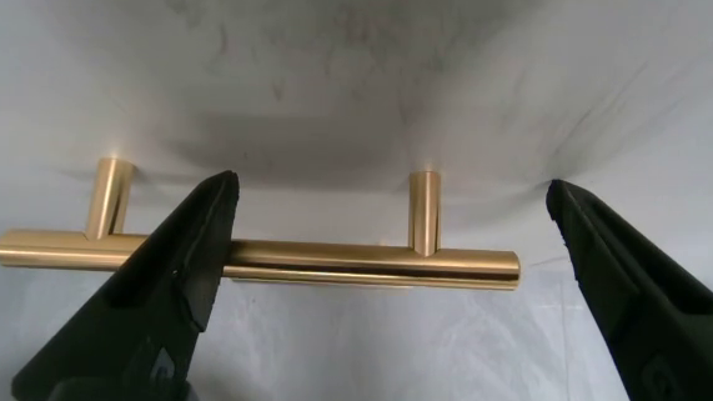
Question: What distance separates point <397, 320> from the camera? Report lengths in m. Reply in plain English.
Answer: Maybe 0.533 m.

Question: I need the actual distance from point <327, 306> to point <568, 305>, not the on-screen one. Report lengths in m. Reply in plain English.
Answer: I get 0.315 m.

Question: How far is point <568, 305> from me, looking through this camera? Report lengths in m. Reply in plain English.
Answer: Roughly 0.527 m from the viewpoint.

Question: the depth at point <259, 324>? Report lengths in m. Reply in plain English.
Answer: It's about 0.542 m away.

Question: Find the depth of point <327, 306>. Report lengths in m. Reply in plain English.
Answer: That's 0.543 m.

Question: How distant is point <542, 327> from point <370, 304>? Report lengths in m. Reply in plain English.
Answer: approx 0.224 m

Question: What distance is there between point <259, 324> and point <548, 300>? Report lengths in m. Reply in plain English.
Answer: Somewhere around 0.381 m.

